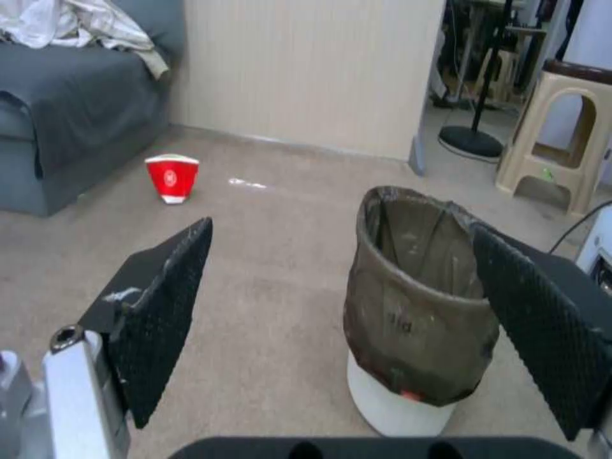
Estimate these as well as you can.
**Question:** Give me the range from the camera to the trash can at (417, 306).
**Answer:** ~39.8 centimeters

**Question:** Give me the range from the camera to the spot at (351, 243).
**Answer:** ~96.3 centimeters

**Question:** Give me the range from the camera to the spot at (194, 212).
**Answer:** ~94.9 centimeters

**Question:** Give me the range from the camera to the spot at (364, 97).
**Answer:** ~144.0 centimeters

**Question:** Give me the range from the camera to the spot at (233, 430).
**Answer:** ~48.8 centimeters

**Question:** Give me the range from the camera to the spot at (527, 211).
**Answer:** ~134.3 centimeters

